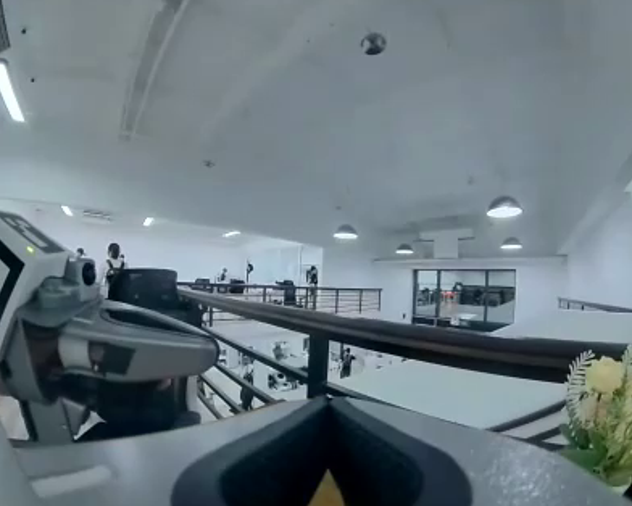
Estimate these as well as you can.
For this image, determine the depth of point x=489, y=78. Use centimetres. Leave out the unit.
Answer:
208.2
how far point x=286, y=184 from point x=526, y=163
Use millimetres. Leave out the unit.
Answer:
4330
